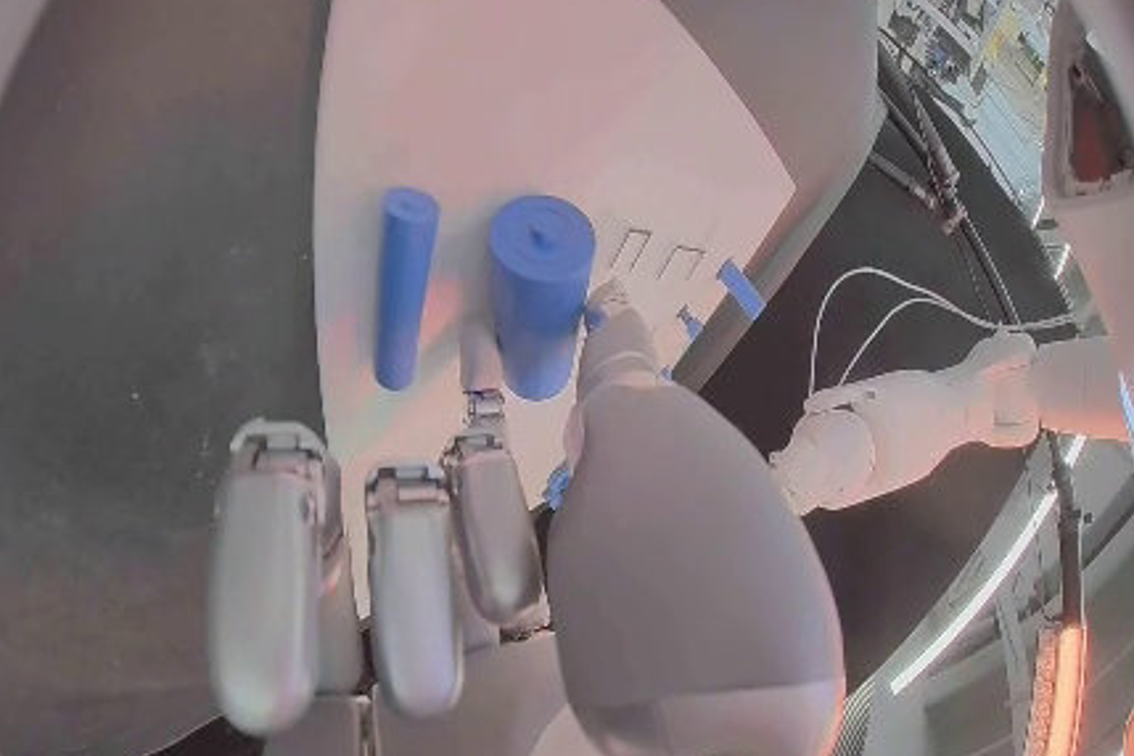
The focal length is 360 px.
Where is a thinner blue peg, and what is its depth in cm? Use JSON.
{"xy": [403, 284], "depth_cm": 8.3}
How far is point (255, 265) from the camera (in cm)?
6.7
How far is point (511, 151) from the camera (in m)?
0.09
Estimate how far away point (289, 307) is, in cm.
8.2
